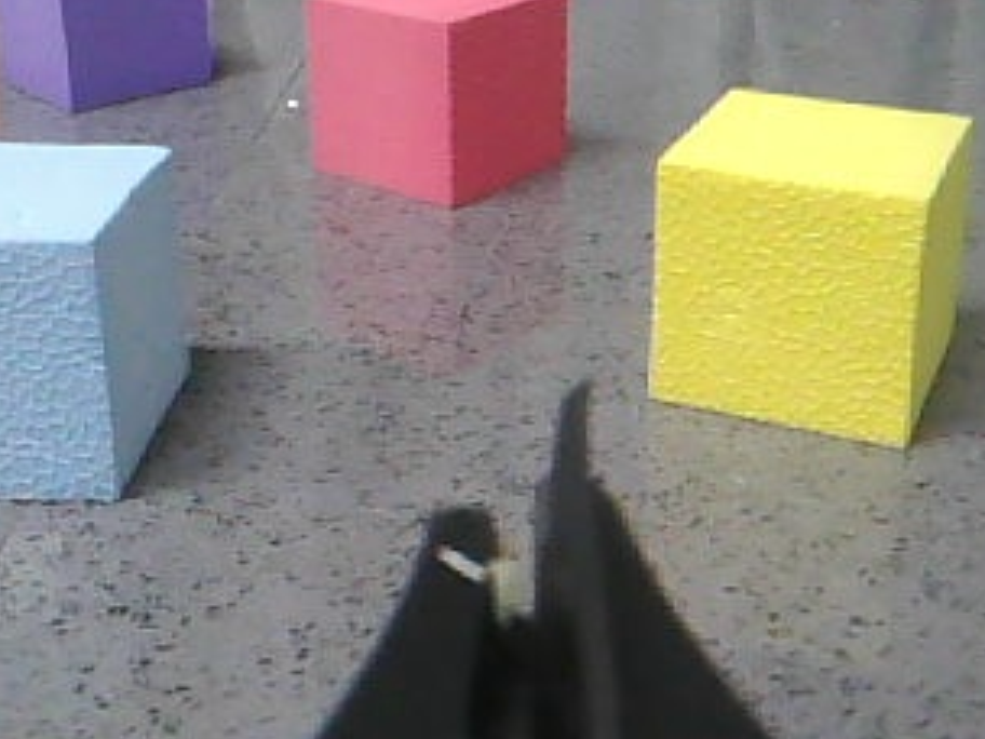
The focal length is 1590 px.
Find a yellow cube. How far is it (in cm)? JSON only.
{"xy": [808, 238], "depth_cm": 34.5}
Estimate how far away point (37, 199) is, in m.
0.337
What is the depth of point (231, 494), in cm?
33.6
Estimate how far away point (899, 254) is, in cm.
33.7
